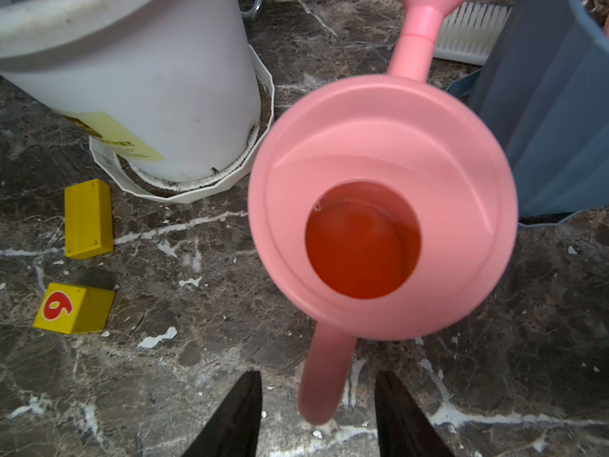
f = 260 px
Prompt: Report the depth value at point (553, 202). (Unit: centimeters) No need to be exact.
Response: 15 cm

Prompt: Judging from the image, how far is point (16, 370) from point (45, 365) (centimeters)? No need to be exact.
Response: 2 cm

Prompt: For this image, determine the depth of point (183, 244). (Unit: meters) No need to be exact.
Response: 0.22 m

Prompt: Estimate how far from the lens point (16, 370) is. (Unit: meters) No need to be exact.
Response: 0.20 m

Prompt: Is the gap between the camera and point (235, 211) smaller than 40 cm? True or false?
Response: True

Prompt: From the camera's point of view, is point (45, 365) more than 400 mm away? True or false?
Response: False

